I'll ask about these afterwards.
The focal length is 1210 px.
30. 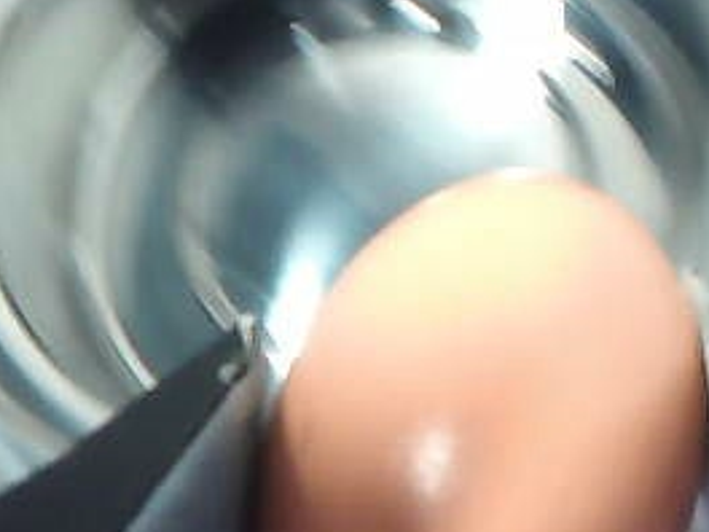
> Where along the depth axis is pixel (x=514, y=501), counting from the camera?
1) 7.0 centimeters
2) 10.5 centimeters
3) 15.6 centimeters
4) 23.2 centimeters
2) 10.5 centimeters
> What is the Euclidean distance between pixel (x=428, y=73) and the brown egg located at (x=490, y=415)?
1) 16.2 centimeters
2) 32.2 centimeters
2) 32.2 centimeters
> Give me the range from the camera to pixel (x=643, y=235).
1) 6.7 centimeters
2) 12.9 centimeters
2) 12.9 centimeters
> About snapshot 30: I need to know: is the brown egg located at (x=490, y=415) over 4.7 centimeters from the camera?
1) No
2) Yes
2) Yes
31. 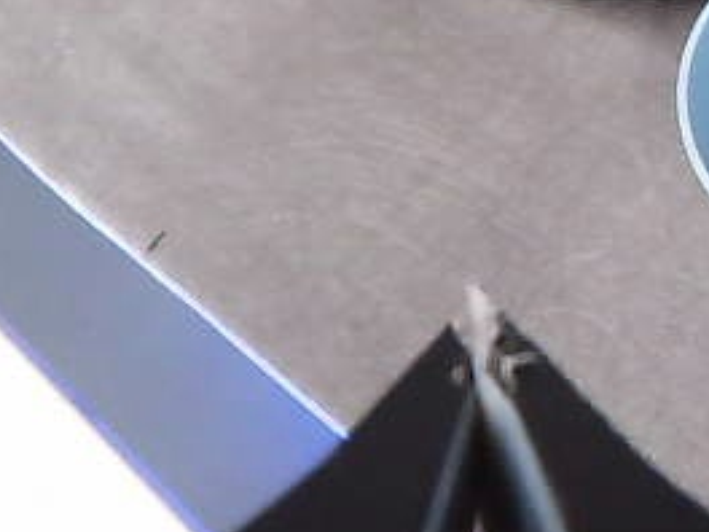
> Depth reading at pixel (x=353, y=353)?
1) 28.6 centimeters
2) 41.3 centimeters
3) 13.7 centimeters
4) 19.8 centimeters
2) 41.3 centimeters
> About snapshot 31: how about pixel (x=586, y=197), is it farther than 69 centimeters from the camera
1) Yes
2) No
2) No
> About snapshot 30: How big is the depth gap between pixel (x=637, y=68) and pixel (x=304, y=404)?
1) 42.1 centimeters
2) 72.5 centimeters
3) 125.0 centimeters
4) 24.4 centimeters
4) 24.4 centimeters
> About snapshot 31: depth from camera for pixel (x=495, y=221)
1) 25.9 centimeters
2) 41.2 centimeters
2) 41.2 centimeters
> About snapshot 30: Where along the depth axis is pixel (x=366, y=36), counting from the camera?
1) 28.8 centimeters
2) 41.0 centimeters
2) 41.0 centimeters
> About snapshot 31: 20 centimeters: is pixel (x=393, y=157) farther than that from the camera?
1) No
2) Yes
2) Yes
